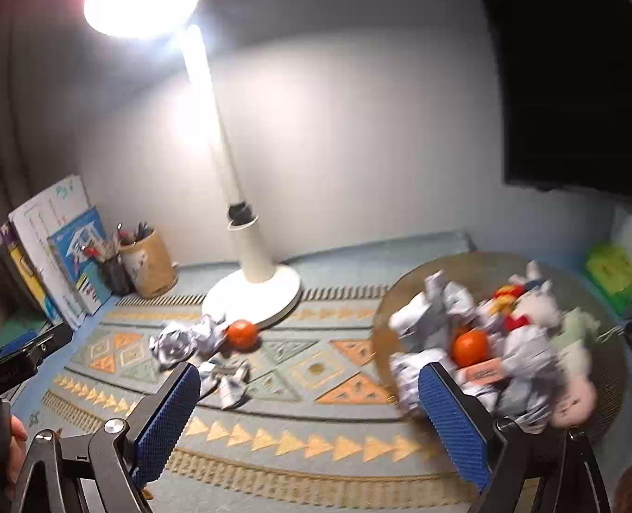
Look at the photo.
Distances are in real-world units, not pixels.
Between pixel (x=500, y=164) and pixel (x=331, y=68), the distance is 11.5 in.
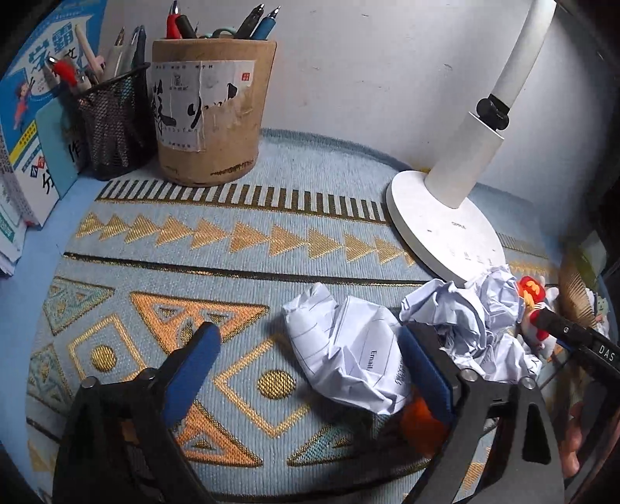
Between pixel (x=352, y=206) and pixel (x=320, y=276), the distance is 3.2 in.
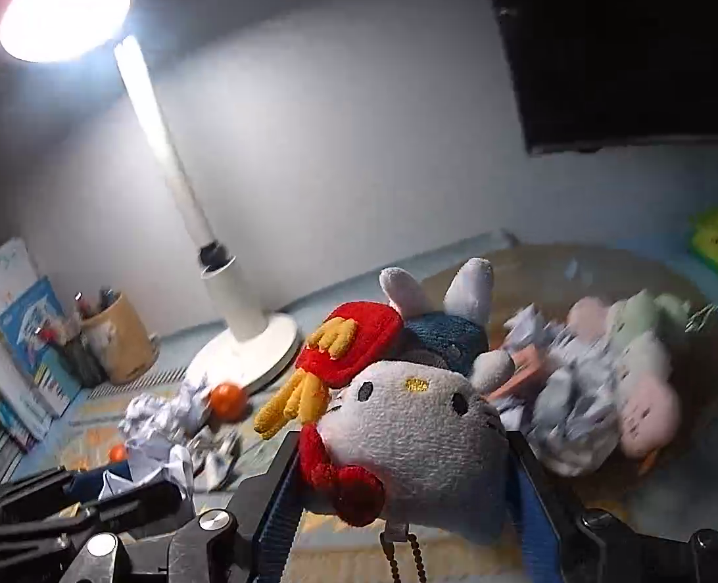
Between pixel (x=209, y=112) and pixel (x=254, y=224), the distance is 6.5 in.
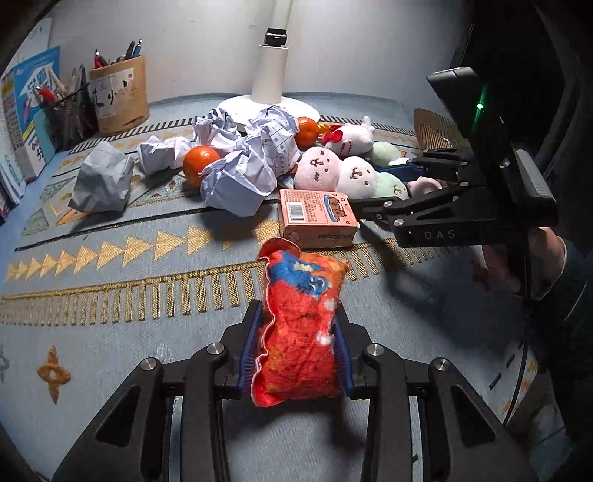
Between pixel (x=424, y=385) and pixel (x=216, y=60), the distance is 18.7 in.
